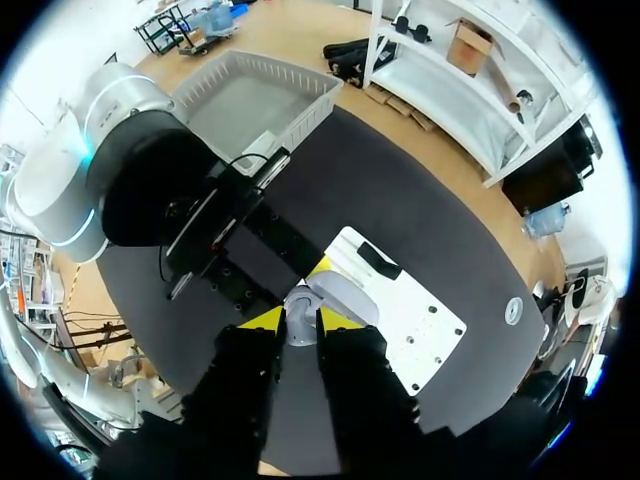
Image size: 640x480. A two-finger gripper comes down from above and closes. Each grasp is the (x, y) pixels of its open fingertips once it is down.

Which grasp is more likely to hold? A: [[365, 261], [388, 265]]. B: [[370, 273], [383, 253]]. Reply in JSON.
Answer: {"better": "B", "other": "too_narrow"}

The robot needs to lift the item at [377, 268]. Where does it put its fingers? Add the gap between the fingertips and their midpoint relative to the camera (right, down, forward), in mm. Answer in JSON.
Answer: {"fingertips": [[367, 273], [383, 250]], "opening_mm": 42, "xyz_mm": [99, 42, 299]}

